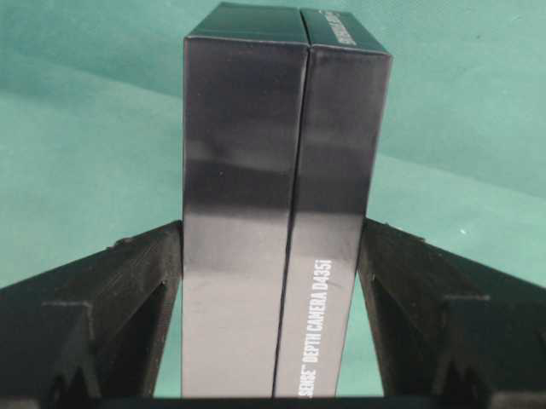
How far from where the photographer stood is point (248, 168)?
132mm

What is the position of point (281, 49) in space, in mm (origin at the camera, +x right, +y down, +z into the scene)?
(2, -34, 118)

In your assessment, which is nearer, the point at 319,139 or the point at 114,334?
the point at 114,334

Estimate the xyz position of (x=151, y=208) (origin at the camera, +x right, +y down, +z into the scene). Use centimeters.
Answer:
(-6.7, -0.2, 31.5)

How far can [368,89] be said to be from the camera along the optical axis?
0.123 m

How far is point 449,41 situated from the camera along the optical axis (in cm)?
27.3

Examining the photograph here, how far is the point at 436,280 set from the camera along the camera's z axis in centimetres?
10.2

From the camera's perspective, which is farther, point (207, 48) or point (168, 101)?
point (168, 101)

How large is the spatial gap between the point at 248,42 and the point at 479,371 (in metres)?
0.078

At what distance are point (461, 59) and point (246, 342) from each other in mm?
190

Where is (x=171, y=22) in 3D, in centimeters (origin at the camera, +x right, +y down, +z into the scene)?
(-5.0, -9.8, 28.6)

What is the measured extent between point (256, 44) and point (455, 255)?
2.41 inches

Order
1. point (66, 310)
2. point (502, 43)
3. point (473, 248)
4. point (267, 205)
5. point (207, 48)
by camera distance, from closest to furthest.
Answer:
point (66, 310) → point (207, 48) → point (267, 205) → point (502, 43) → point (473, 248)

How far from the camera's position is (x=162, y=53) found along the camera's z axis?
0.290 m

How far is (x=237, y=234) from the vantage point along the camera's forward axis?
0.468 feet

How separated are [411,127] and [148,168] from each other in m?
0.144

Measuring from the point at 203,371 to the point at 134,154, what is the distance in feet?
0.561

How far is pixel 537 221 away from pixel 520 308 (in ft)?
0.743

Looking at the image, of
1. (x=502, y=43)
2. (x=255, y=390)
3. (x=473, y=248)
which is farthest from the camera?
(x=473, y=248)

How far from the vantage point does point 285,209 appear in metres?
0.138

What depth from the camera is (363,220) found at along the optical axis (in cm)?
14.1

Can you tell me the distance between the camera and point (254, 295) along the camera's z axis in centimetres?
15.4
